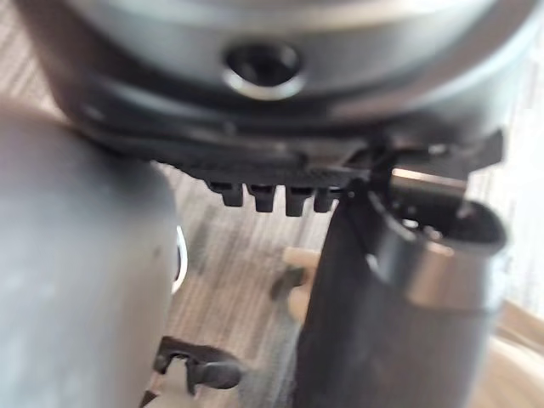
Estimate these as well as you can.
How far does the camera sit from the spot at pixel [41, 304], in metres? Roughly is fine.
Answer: ~0.06 metres
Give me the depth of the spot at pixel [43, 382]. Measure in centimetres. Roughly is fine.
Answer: ~6 centimetres
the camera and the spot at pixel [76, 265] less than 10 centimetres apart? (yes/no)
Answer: yes
